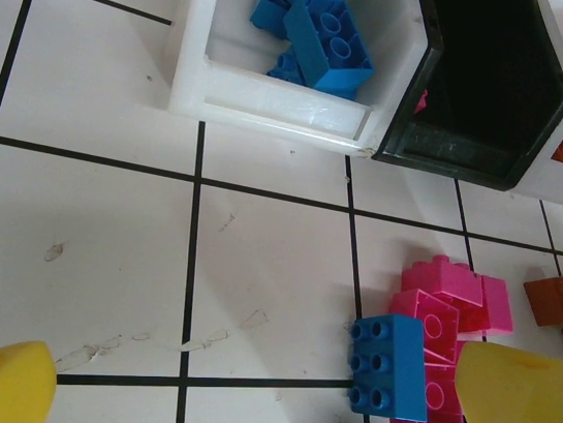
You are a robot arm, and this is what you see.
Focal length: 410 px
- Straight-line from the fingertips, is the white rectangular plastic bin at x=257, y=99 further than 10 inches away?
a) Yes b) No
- b
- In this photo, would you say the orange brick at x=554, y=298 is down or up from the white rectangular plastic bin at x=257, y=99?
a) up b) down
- b
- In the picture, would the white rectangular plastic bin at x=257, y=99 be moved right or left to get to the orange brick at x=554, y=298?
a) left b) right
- b
